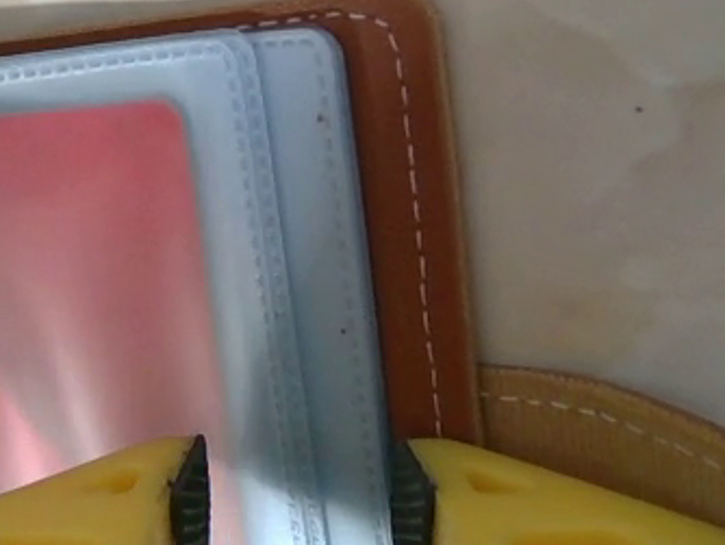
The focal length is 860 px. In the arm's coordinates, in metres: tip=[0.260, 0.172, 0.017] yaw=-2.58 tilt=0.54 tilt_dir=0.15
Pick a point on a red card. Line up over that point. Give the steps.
Red card: at (40, 257)
Spot straight below the gripper: (305, 479)
Error right in the picture: about -0.032 m
Error up in the picture: about 0.022 m
Picture right, in the arm's axes = (cos(yaw), sin(yaw)) = (cos(-2.58), sin(-2.58)) = (-0.846, -0.533)
Picture up, in the arm's axes = (-sin(yaw), cos(yaw)) = (0.533, -0.846)
Move = error right * picture right + error up * picture up = -0.032 * (-0.846, -0.533) + 0.022 * (0.533, -0.846) = (0.039, -0.002) m
New position = tip + move = (0.260, 0.172) + (0.039, -0.002) = (0.299, 0.170) m
Length of the move = sqrt(0.039^2 + (-0.002)^2) = 0.039 m
Lined up before moving (within 0.02 m)? 0.039 >= 0.02, so no
